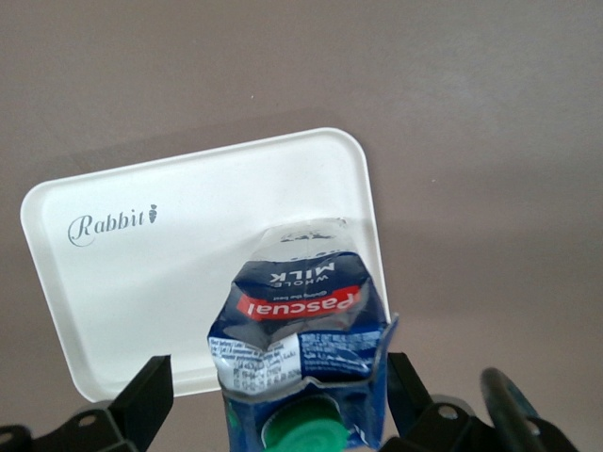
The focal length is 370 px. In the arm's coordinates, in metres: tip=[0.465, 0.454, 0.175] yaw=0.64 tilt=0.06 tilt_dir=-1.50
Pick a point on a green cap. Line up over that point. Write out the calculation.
Green cap: pixel (308, 426)
Spot straight below the gripper: (279, 360)
Gap right in the picture ~ 0.013 m
Gap up in the picture ~ -0.004 m
Picture right, in the arm's axes = (cos(yaw), sin(yaw)) = (cos(0.64), sin(0.64)) = (0.802, 0.597)
Picture up, in the arm's axes = (-sin(yaw), cos(yaw)) = (-0.597, 0.802)
Move = gap right * picture right + gap up * picture up = 0.013 * (0.802, 0.597) + (-0.004) * (-0.597, 0.802) = (0.013, 0.005) m
Goal = tip + move = (0.465, 0.454) + (0.013, 0.005) = (0.478, 0.459) m
Length of the move = sqrt(0.013**2 + 0.005**2) = 0.014 m
Lined up already (within 0.02 m)? 0.014 < 0.02, so yes
